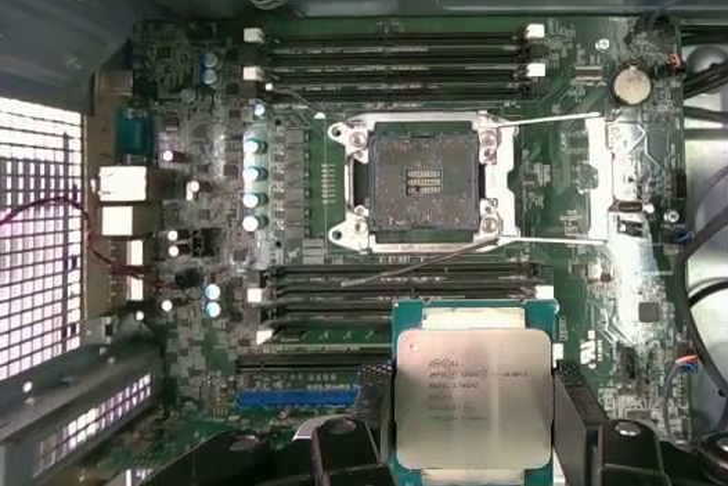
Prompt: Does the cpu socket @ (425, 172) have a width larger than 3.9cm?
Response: yep

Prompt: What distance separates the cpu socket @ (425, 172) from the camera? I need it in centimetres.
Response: approx. 29.7cm

